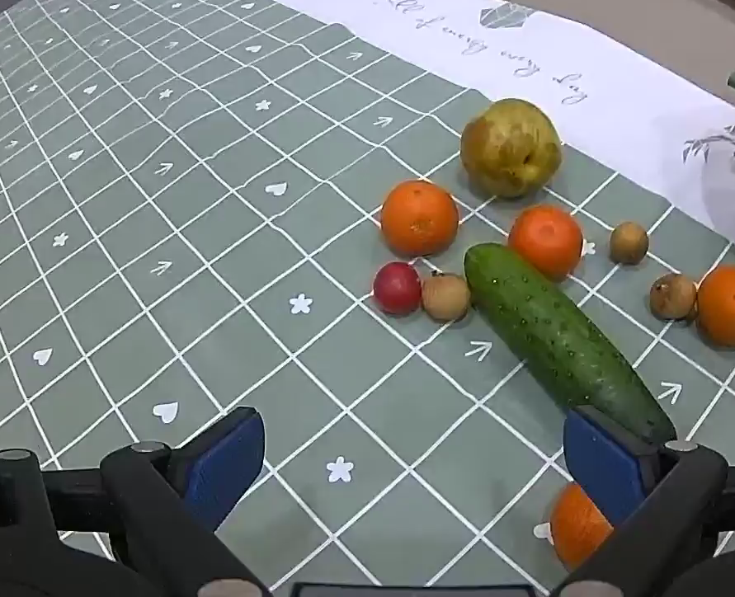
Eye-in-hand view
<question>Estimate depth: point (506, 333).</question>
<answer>Estimated at 30.8 cm.</answer>
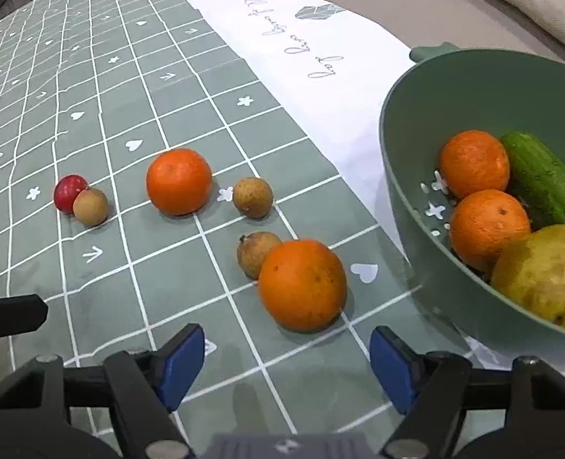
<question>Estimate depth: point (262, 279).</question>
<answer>Estimated at 19.3 cm.</answer>
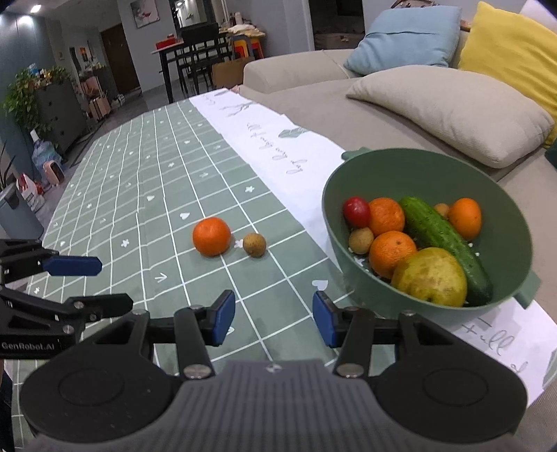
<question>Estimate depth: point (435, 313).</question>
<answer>Estimated at 12.9 cm.</answer>
